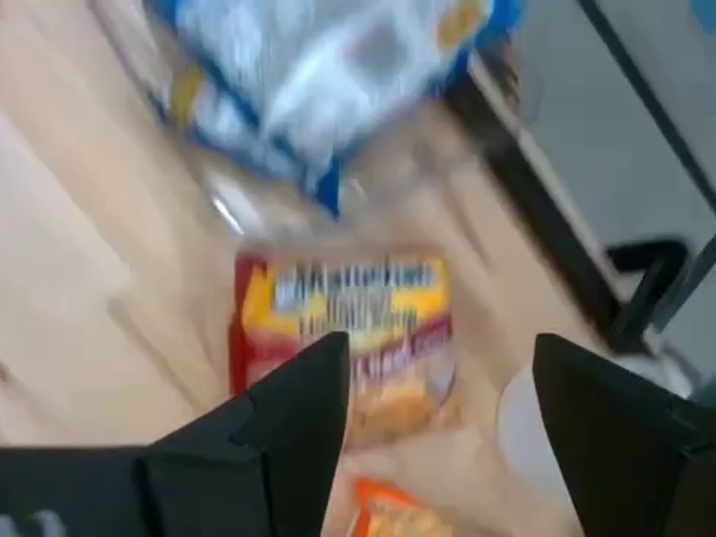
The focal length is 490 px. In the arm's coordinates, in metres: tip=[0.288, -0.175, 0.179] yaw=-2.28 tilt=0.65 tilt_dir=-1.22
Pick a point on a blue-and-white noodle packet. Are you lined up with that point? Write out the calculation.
Blue-and-white noodle packet: at (313, 67)
Going straight down, the gripper lands at: (307, 363)
Gap right in the picture ~ -0.017 m
Gap up in the picture ~ 0.125 m
Picture right, in the arm's axes = (cos(yaw), sin(yaw)) = (cos(-2.28), sin(-2.28)) = (-0.651, -0.759)
Picture up, in the arm's axes = (-sin(yaw), cos(yaw)) = (0.759, -0.651)
Move = gap right * picture right + gap up * picture up = -0.017 * (-0.651, -0.759) + 0.125 * (0.759, -0.651) = (0.106, -0.068) m
New position = tip + move = (0.288, -0.175) + (0.106, -0.068) = (0.394, -0.243) m
Distance to move = sqrt(0.106**2 + (-0.068)**2) = 0.126 m
Lined up (within 0.02 m)? 0.126 >= 0.02, so no
